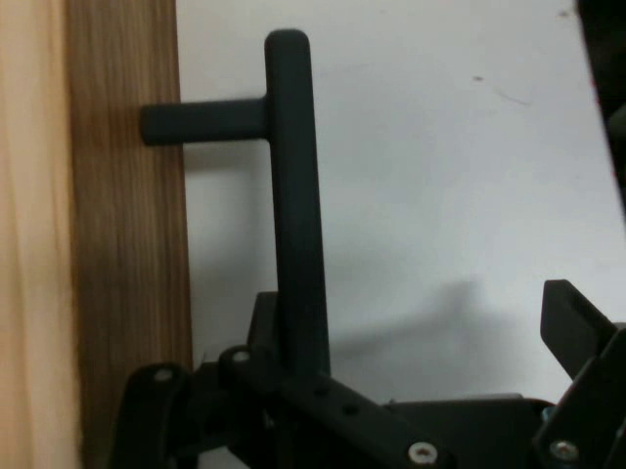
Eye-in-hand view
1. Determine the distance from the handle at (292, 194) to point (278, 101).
29 millimetres
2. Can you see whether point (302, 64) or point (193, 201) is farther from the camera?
Point (193, 201)
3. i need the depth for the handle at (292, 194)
173 millimetres
